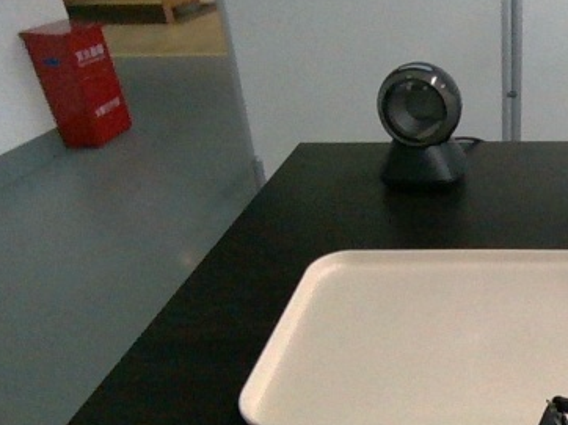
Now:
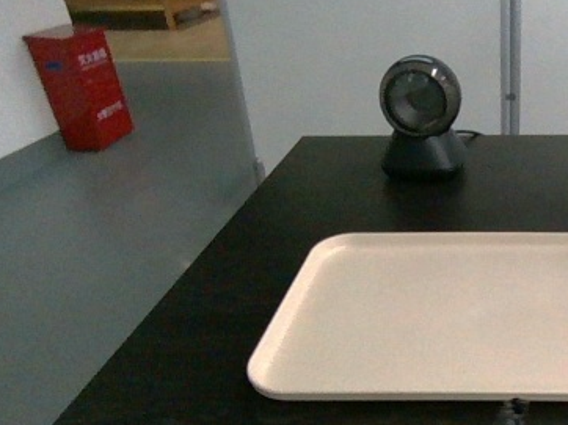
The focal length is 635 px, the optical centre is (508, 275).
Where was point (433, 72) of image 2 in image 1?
[433, 81]
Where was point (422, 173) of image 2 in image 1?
[422, 184]
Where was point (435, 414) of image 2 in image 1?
out of view
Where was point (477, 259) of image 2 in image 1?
[478, 278]
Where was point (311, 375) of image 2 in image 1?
[306, 407]
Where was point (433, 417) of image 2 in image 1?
out of view
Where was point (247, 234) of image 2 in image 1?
[241, 250]
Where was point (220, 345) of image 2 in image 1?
[212, 373]
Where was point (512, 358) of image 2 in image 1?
[514, 388]
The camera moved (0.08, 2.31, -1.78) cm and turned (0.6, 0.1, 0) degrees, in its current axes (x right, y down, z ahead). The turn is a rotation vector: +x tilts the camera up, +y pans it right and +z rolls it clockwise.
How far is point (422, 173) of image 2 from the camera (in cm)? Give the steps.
Same point in image 1: (422, 184)
Lens distortion: small
Corrected for the turn = (422, 184) rotated by (-0.6, -0.1, 0) degrees = (421, 191)
Shift in y = 191 − 173 = 18 px
Pixels from centre = 191 − 275 = -84 px
Depth = (focal length × move down − pixels from centre × move ahead) / shift = (635 × 2.31 − (-84) × (-1.78)) / 18 = (1466.85 − 149.52) / 18 = 1317.33 / 18 = 73.2 cm
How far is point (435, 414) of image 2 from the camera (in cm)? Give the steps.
Same point in image 1: out of view, so can't triangulate
Depth ≈ 40.4 cm
